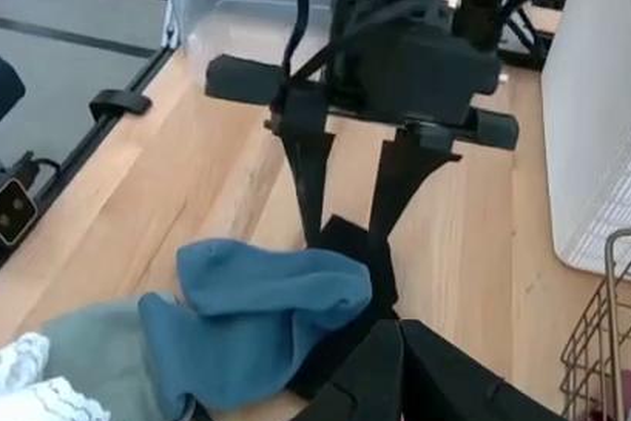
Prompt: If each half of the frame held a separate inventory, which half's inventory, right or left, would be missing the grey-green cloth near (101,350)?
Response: right

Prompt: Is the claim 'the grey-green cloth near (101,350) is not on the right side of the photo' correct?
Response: yes

